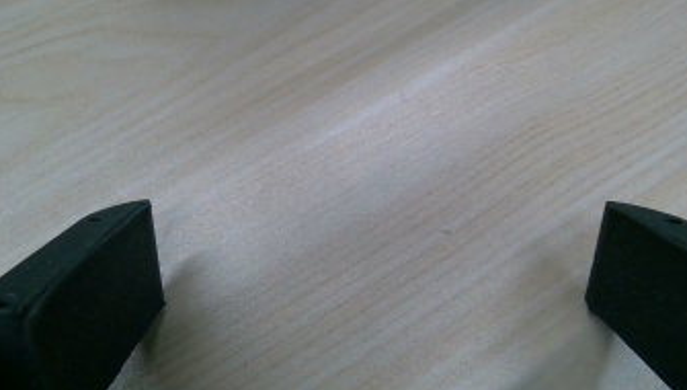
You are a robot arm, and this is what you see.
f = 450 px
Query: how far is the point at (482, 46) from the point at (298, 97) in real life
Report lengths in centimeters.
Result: ~6.2 cm
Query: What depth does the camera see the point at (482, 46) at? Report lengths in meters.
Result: ~0.144 m
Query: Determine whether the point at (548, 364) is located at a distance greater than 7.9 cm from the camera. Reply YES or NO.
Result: YES
